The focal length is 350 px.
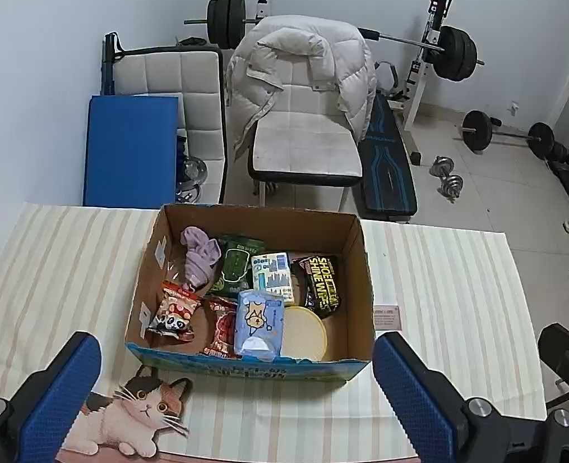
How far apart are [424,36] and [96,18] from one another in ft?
5.284

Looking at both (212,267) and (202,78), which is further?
(202,78)

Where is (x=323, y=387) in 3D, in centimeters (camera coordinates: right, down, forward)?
(6.8, 24.2, 49.5)

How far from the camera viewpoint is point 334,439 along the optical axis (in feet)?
1.469

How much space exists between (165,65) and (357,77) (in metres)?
0.747

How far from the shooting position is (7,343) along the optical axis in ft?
1.449

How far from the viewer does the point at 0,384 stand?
39.5cm

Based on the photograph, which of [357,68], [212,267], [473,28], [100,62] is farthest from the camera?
[473,28]

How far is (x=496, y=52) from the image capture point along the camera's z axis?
5.466 feet

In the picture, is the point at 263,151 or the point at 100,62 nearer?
the point at 100,62

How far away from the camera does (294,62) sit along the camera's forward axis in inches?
49.83

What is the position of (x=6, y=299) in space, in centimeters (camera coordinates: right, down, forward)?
(-53.2, 13.7, 49.0)

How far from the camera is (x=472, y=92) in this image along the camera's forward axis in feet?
6.388

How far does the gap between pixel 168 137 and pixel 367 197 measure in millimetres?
958

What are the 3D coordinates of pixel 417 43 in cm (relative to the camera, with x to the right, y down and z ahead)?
(74.3, -97.4, 152.2)

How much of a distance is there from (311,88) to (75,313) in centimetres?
122.5

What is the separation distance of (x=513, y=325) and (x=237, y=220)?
0.622m

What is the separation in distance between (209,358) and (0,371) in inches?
15.95

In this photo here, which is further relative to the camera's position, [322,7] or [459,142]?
[459,142]

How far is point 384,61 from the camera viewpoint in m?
1.854

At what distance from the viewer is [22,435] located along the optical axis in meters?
0.052

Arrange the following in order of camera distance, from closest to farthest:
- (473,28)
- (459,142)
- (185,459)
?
(185,459), (473,28), (459,142)

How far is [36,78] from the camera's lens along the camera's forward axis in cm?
60.2
